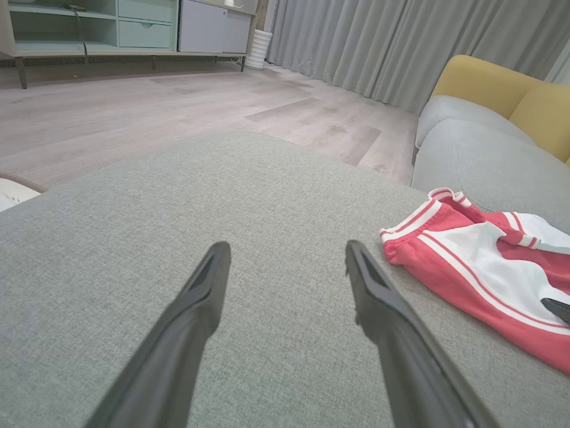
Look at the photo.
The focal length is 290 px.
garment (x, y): (494, 268)
